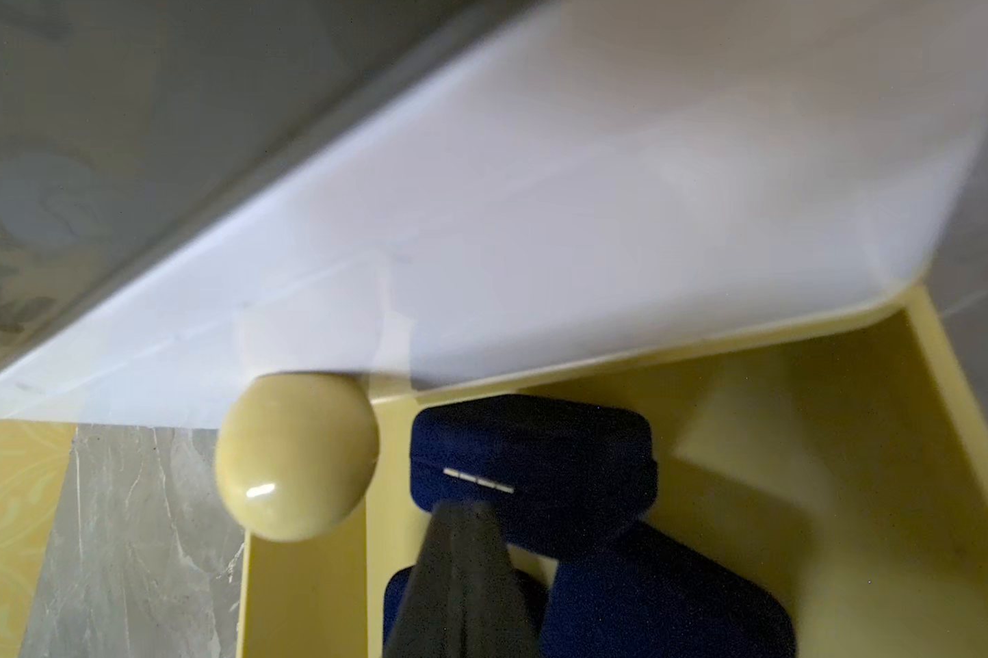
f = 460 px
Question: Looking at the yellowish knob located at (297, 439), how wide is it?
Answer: Around 28 mm, I'd say.

